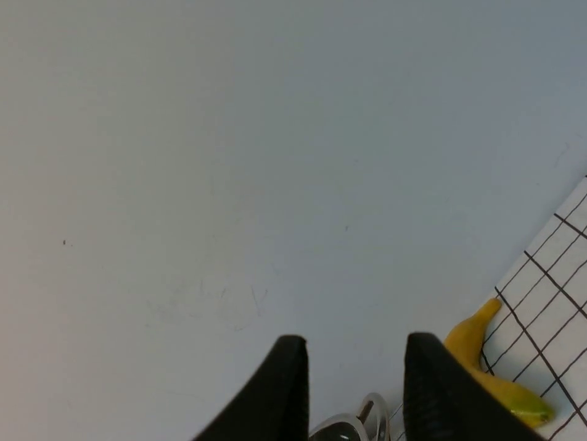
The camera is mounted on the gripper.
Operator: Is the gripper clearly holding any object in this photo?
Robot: No, there is an open gap between its two dark fingers, and no object is clearly held there.
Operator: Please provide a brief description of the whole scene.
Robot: A plain, pale surface with a few small marks fills most of the view. Two dark gripper fingers extend from the bottom edge, with a shiny metallic object partly visible near them and yellow, banana-like fruit to the right. A white area crossed by dark lines occupies the right edge.
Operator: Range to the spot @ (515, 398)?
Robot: The spot @ (515, 398) sits 39.4 cm from the camera.
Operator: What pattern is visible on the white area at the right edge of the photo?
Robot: It bears a grid of dark crossing lines.
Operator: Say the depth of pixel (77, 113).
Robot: The depth of pixel (77, 113) is 56.2 cm.
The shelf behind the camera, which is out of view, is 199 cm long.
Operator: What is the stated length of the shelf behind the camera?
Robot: 199 cm
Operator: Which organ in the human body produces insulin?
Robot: The pancreas produces insulin.
